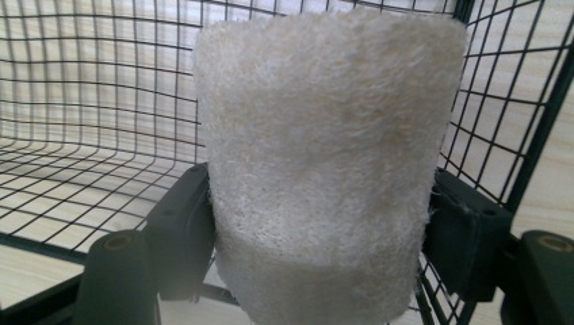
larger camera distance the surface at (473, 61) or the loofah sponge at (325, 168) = The surface at (473, 61).
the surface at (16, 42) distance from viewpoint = 18.0 cm.
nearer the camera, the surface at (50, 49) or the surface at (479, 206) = The surface at (479, 206).
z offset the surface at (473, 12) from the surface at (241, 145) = 6.7 cm.
